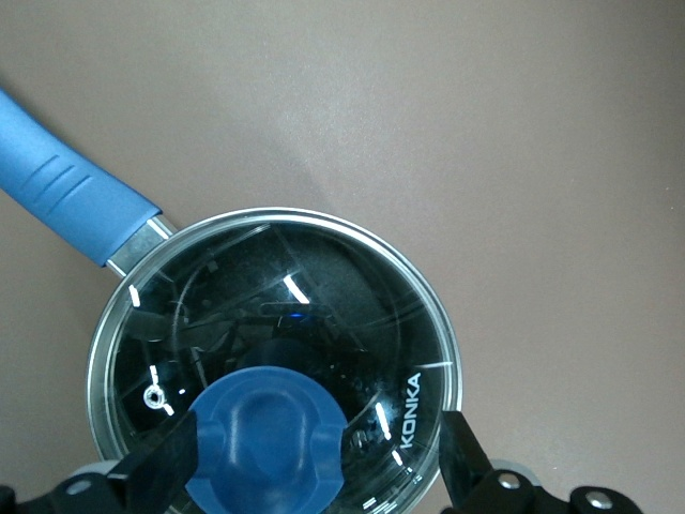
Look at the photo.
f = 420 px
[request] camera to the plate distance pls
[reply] not in view
[request] How far is the blue knob from me, looking through this camera?
[reply] 14.9 cm
